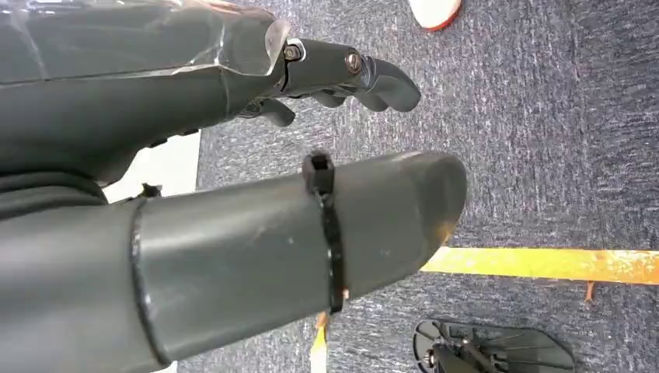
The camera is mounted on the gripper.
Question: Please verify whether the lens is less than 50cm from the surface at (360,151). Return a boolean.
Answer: False

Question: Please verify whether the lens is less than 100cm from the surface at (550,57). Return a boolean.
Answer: True

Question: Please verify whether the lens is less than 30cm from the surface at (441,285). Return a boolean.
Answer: False

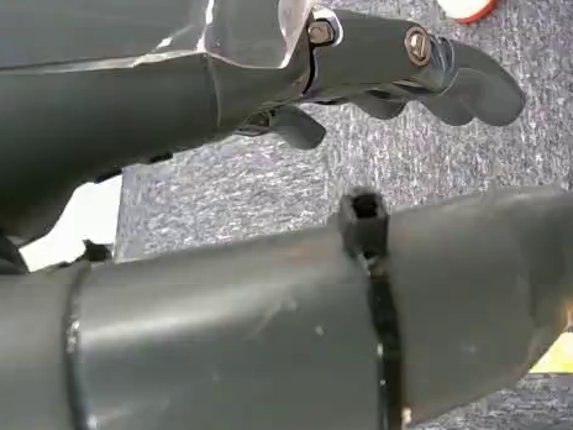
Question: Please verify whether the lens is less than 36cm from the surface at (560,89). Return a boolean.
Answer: False

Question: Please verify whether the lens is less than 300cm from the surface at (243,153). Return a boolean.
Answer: True

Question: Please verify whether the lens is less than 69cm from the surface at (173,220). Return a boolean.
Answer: False

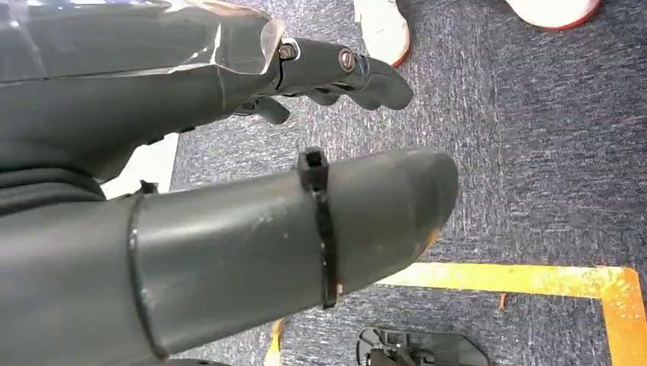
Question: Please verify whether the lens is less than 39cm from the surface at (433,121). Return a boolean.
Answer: False

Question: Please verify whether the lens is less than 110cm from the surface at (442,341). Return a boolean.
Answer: True

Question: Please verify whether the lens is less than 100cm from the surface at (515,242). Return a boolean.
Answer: True

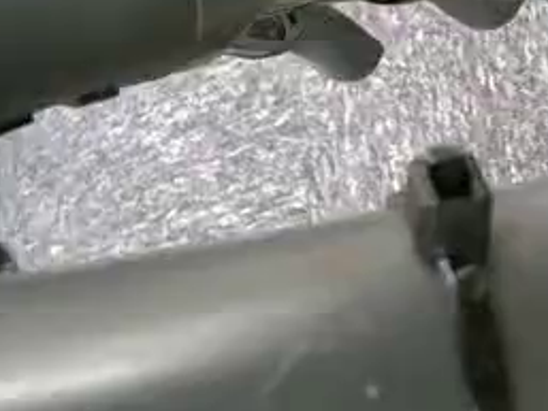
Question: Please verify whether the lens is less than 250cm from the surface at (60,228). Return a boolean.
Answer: True

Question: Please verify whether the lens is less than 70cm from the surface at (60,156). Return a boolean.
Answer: False

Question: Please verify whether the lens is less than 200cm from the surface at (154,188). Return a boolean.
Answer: True

